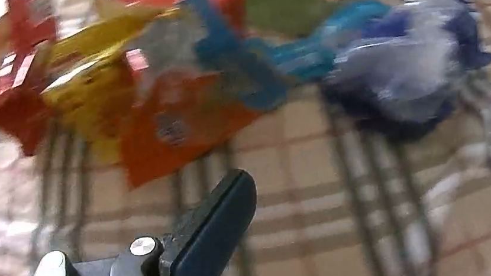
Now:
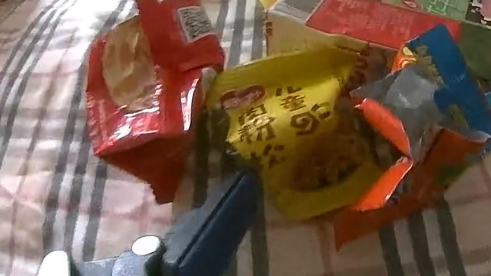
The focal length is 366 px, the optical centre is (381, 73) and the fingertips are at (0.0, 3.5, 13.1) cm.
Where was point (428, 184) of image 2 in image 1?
[198, 128]
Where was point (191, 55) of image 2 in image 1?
[38, 33]
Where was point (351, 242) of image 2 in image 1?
[148, 183]
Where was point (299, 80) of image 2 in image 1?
[103, 45]
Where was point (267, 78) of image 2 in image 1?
[82, 46]
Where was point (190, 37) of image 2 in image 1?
[39, 20]
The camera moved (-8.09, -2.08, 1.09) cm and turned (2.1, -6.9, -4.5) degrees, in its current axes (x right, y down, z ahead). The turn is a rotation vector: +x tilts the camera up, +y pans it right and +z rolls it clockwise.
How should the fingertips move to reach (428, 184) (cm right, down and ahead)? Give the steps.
Match in image 1: (198, 128)
Lens distortion: too large to triangulate
Estimated depth ≈ 14.0 cm
Right of the camera ≈ 1.9 cm
Down from the camera ≈ 4.4 cm
From the fingertips = (right, down, depth) − fingertips = (1.9, 4.4, 14.0) − (0.0, 3.5, 13.1) = (1.9, 0.9, 0.9) cm
Between the fingers? maybe
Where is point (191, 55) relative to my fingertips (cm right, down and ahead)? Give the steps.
Match in image 1: (38, 33)
Lens distortion: too large to triangulate
Estimated depth ≈ 13.1 cm
Right of the camera ≈ -7.5 cm
Down from the camera ≈ -0.7 cm
From the fingertips = (right, down, depth) − fingertips = (-7.5, -0.7, 13.1) − (0.0, 3.5, 13.1) = (-7.5, -4.2, 0.0) cm
Between the fingers? no
